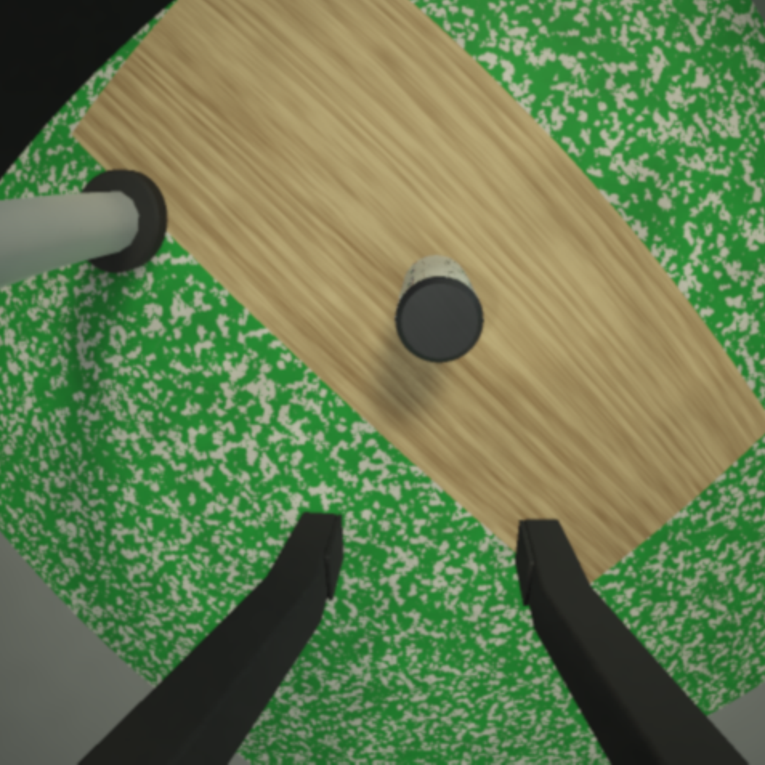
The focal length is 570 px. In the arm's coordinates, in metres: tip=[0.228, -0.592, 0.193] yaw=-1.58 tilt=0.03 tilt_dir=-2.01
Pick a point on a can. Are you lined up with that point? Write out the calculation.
Can: pixel (438, 311)
Spot straight below the gripper: (427, 326)
Error right in the image ~ 0.006 m
Error up in the image ~ 0.008 m
Image right, in the arm's axes = (cos(yaw), sin(yaw)) = (cos(-1.58), sin(-1.58)) = (-0.009, -1.000)
Image up, in the arm's axes = (-sin(yaw), cos(yaw)) = (1.000, -0.009)
Move = error right * image right + error up * image up = 0.006 * (-0.009, -1.000) + 0.008 * (1.000, -0.009) = (0.008, -0.006) m
Goal = tip + move = (0.228, -0.592) + (0.008, -0.006) = (0.236, -0.598) m
Length of the move = sqrt(0.008**2 + (-0.006)**2) = 0.010 m
Lined up (within 0.02 m)? 0.010 < 0.02, so yes
